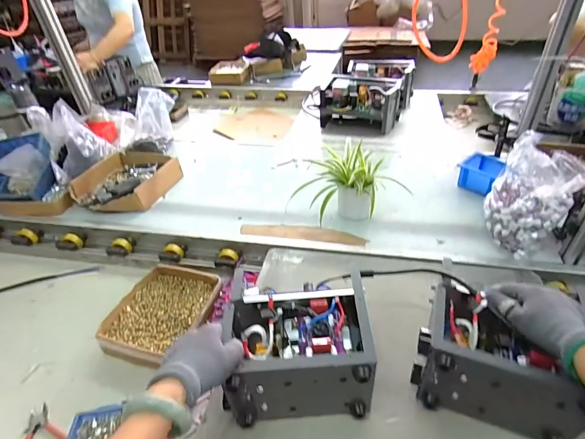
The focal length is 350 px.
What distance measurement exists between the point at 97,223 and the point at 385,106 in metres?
0.982

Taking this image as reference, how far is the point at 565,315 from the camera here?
0.411 metres

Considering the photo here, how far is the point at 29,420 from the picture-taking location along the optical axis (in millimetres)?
647

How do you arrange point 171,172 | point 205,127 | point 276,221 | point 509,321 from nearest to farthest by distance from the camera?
point 509,321 → point 276,221 → point 171,172 → point 205,127

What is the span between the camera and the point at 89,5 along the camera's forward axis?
5.846 feet

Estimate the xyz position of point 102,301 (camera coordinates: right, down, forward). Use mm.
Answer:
(-447, 194, 854)

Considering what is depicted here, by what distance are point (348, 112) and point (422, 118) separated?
32.7cm

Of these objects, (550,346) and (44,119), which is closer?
(550,346)

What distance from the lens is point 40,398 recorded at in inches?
26.69

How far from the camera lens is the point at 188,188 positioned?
1.081 meters

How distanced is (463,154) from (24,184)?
1346 mm

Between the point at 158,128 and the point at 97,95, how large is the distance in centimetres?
56.0

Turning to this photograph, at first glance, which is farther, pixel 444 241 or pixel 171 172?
pixel 171 172

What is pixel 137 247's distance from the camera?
0.950 metres

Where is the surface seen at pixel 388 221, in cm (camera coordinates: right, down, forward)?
(24.0, 0.5, 84.4)

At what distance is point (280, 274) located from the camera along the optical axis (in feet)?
2.549

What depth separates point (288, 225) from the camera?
880 mm

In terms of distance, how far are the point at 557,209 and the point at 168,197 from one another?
0.982m

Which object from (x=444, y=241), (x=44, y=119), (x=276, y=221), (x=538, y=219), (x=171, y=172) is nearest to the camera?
(x=538, y=219)

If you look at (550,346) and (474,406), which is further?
(474,406)

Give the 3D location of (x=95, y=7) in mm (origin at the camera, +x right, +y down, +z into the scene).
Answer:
(-961, -1039, 1766)

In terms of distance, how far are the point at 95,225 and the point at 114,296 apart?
0.227 metres

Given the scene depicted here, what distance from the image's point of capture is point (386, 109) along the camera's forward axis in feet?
4.013
